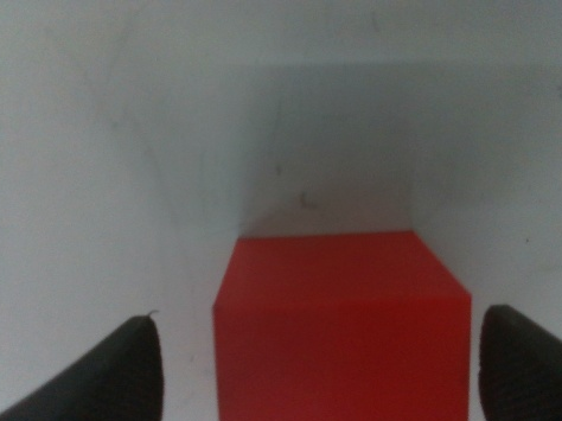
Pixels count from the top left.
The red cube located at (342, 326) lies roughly 1.5 centimeters from the fingertips.
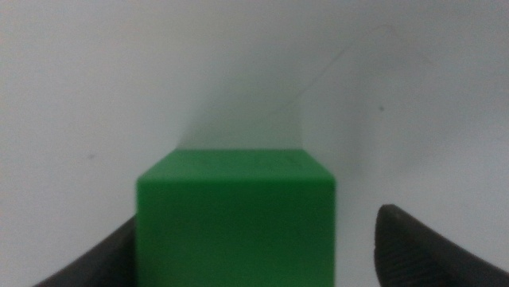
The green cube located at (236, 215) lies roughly 2.6 centimeters from the fingertips.
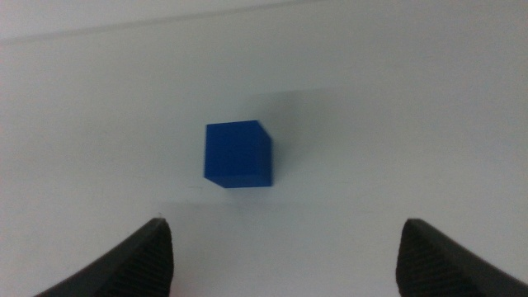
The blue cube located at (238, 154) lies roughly 20.7 centimeters from the fingertips.
